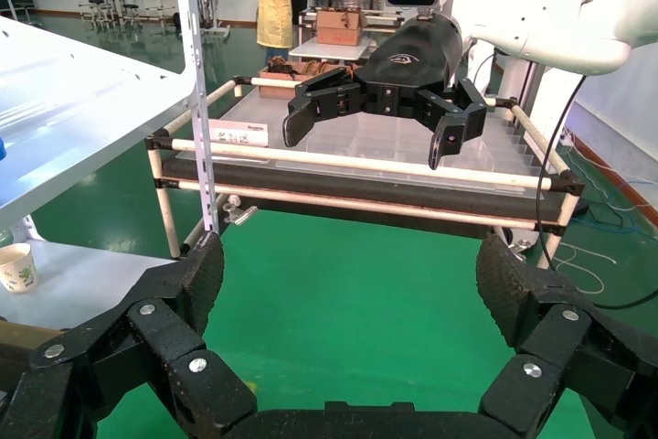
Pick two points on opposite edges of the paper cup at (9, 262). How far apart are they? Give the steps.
Physical size ≈ 9.5 cm
Edge pixels: (5, 246), (17, 292)
Apparent size = √((17 − 5)² + (292 − 246)²) = 48 px
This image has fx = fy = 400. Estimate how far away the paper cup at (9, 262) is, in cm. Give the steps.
Distance from the camera = focal length × physical size / apparent size = 400 × 9.5 / 48 = 79.2 cm
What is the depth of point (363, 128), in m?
1.275
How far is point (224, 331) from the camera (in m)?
0.590
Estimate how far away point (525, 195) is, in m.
1.002
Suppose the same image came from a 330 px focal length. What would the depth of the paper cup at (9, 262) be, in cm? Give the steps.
Distance from the camera = focal length × physical size / apparent size = 330 × 9.5 / 48 = 65.3 cm
